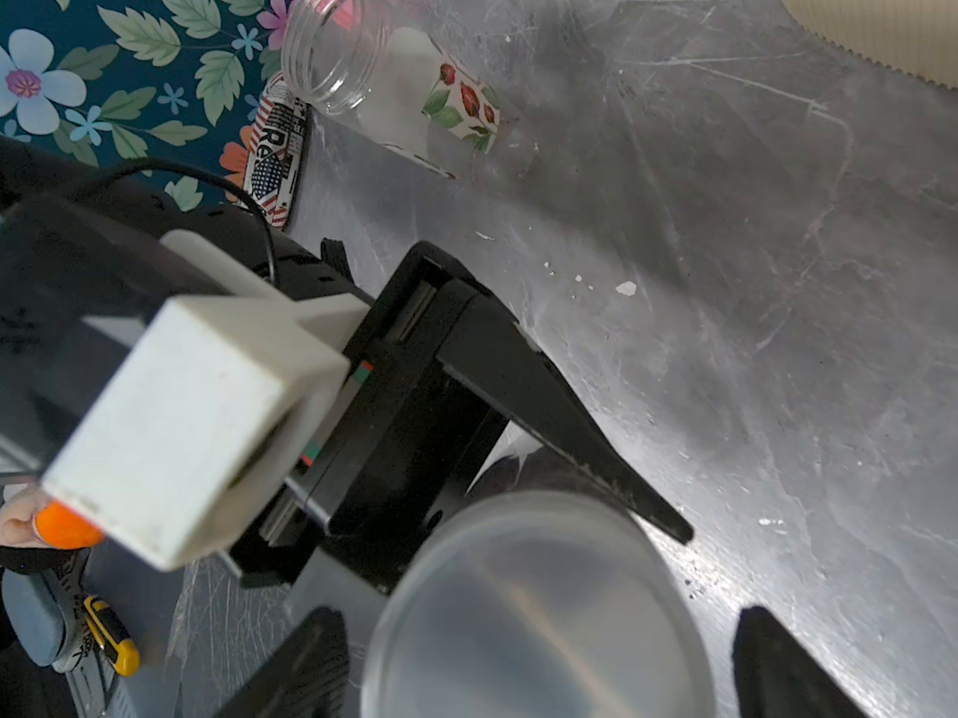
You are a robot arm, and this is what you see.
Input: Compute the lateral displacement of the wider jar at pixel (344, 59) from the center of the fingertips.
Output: 9.4 cm left
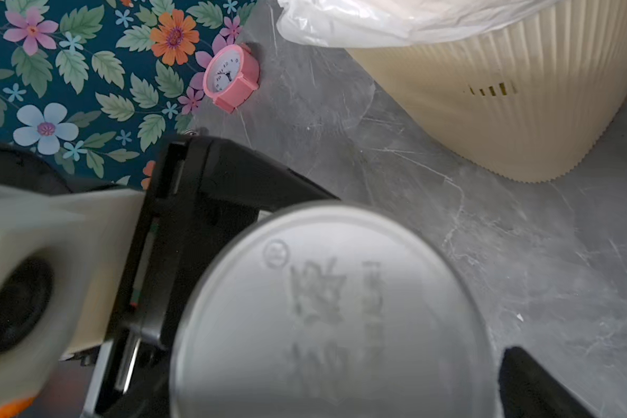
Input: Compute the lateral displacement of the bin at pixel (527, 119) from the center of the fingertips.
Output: 12.0 cm right
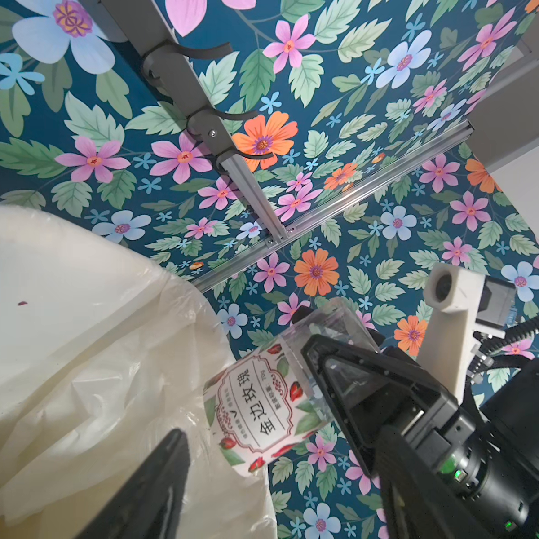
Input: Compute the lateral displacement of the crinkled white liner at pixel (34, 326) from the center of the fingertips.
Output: 17.8 cm left
